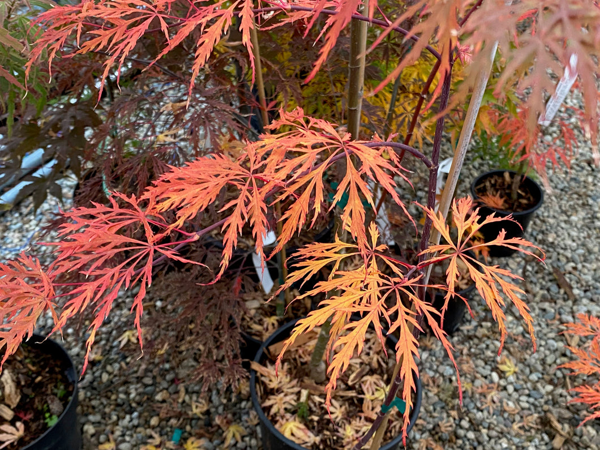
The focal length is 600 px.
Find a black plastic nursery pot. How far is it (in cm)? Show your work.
Position in the image: (517, 215)
Opposite edges: (499, 257), (513, 171)
Apparent size = √((513 − 499)² + (257 − 171)²) = 87 px
Real size ≈ 21.8 cm
Depth = focal length × real size / apparent size = 600 × 21.8 / 87 = 150.3 cm
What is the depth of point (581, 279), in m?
1.446
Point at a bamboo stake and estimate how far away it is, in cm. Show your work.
Position in the image: (264, 119)
Opposite edges: (252, 18), (283, 313)
Apparent size = √((283 − 252)² + (313 − 18)²) = 297 px
Real size ≈ 50.3 cm
Depth = focal length × real size / apparent size = 600 × 50.3 / 297 = 101.6 cm
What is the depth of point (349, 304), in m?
0.613
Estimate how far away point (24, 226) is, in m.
1.579
